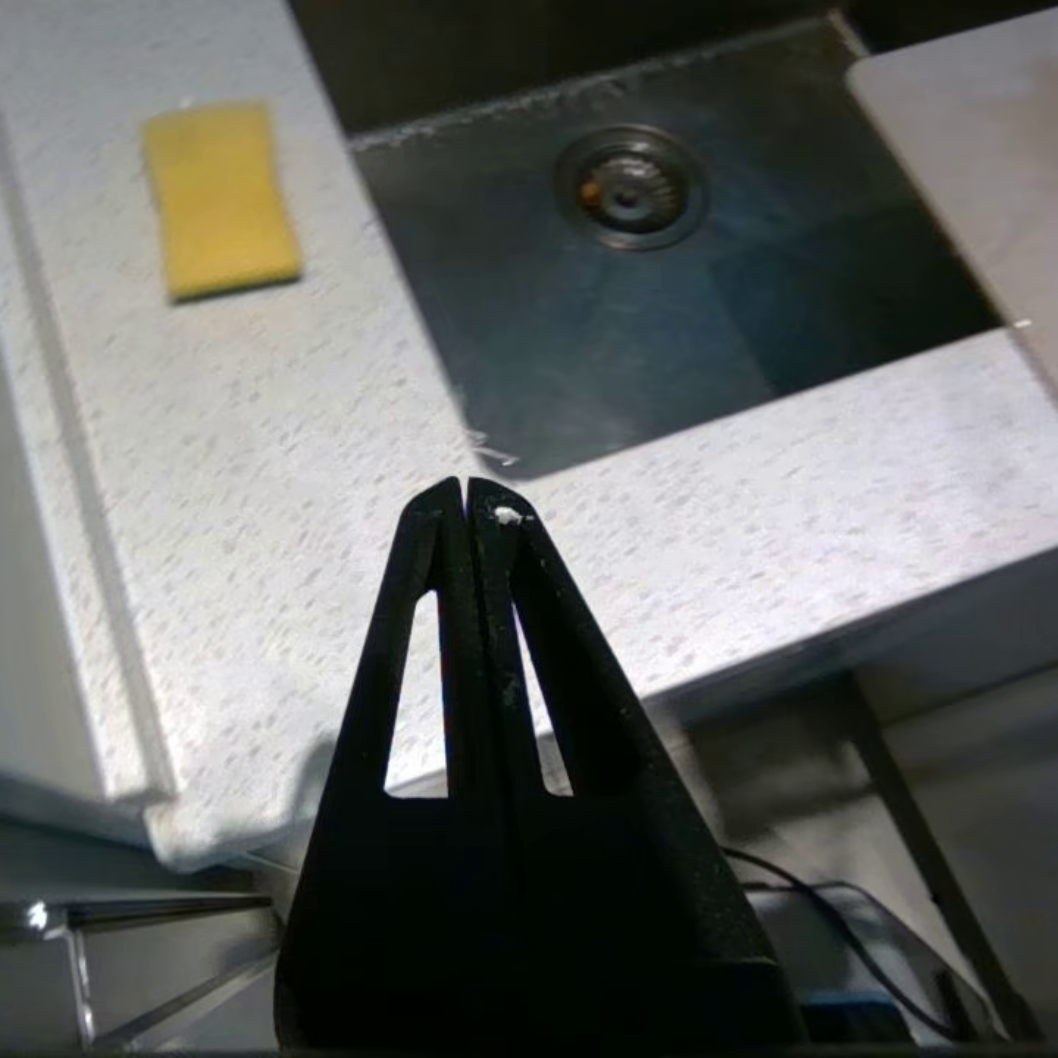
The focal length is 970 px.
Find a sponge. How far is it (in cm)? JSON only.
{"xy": [222, 199], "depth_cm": 43.1}
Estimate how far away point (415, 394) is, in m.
0.42
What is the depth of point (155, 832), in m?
0.35
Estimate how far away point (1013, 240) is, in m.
0.45
